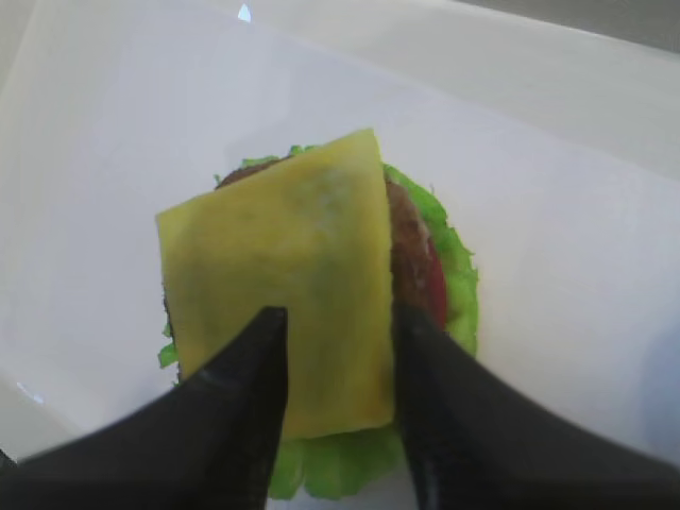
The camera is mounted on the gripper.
Point x=324, y=367 and point x=155, y=265: which is further from the camera?
point x=155, y=265
Figure out whether point x=621, y=304 or point x=571, y=442 is nearer the camera.
point x=571, y=442
Tell me the distance from the camera to point x=527, y=83. Give it in cm.
about 17.9 cm
